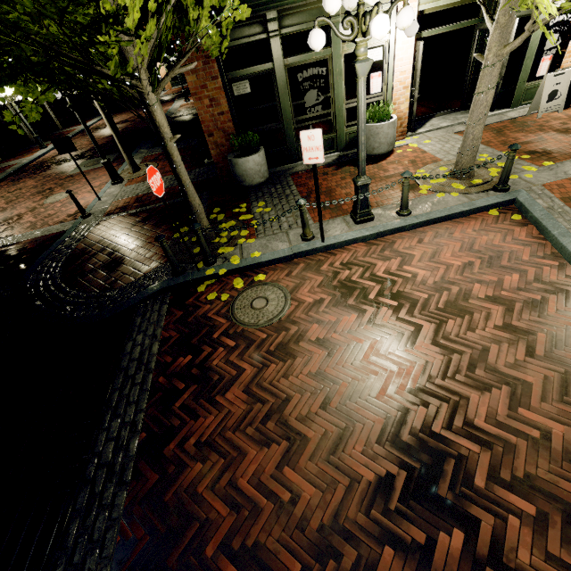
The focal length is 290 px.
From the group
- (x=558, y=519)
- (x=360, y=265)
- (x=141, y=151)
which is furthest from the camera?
(x=141, y=151)

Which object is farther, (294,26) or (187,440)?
(294,26)

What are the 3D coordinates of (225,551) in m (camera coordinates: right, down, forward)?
(-0.54, 2.37, 2.54)

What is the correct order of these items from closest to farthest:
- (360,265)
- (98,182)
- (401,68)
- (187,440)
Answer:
(187,440), (360,265), (401,68), (98,182)

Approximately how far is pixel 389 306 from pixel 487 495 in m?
2.33

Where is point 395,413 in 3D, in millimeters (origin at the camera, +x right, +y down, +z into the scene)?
(1207, 1402, 3127)

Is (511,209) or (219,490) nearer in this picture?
(219,490)

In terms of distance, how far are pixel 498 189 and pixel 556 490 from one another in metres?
5.21

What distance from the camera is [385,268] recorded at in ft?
15.9

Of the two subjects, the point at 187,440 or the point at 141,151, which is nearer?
the point at 187,440

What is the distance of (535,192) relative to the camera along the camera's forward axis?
5469 millimetres

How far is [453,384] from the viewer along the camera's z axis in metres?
3.25

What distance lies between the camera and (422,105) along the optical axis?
11.0 m

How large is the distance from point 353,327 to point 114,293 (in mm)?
4709

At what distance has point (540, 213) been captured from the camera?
4.95 meters

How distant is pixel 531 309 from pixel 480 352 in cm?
107

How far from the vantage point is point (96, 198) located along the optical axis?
32.6ft

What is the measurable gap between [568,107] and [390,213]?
25.1 ft

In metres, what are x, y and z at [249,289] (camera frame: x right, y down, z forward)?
(-0.64, 0.07, 5.09)

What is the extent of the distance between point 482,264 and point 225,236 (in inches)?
192

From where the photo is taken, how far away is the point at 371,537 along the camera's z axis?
243cm

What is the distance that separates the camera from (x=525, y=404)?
296cm

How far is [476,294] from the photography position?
13.5ft
